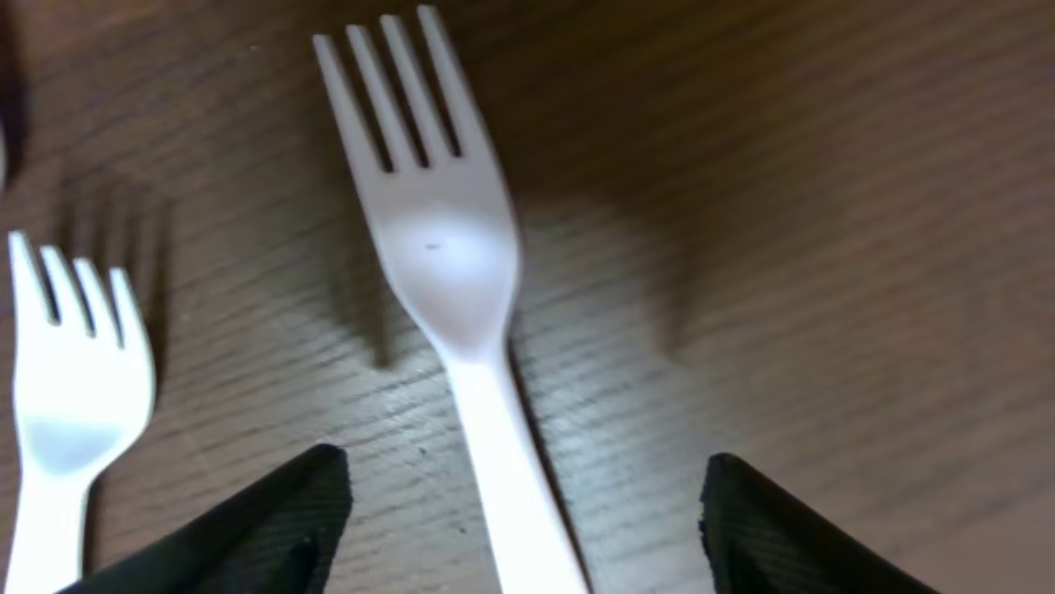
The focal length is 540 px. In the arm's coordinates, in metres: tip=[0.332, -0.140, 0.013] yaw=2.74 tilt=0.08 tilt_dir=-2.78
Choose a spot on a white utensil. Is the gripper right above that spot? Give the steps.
White utensil: at (83, 352)
Going straight down, the gripper lands at: (515, 412)
Error right in the image ≈ -0.089 m
Error up in the image ≈ 0.016 m
Image right, in the arm's axes = (cos(yaw), sin(yaw)) = (cos(2.74), sin(2.74)) = (-0.920, 0.391)
Image up, in the arm's axes = (-sin(yaw), cos(yaw)) = (-0.391, -0.920)
Move = error right · image right + error up · image up = -0.089 · (-0.920, 0.391) + 0.016 · (-0.391, -0.920) = (0.076, -0.050) m
Goal = tip + move = (0.332, -0.140) + (0.076, -0.050) = (0.408, -0.190) m
Length of the move = √(0.076² + (-0.050)²) = 0.091 m
Lined up (within 0.02 m)? 0.091 ≥ 0.02, so no
